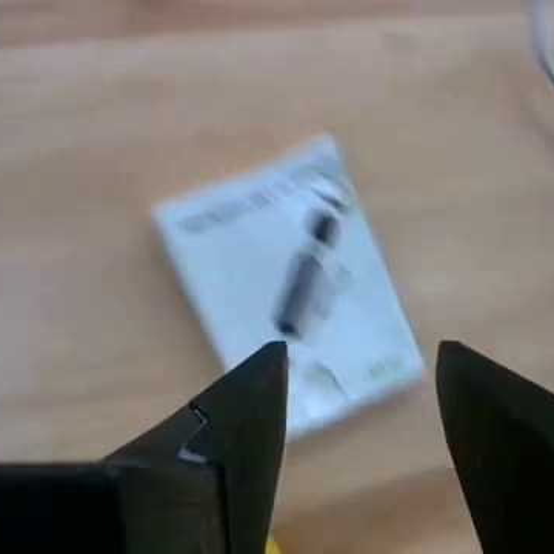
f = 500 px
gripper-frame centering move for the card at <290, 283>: left by 2.7cm, then down by 2.2cm
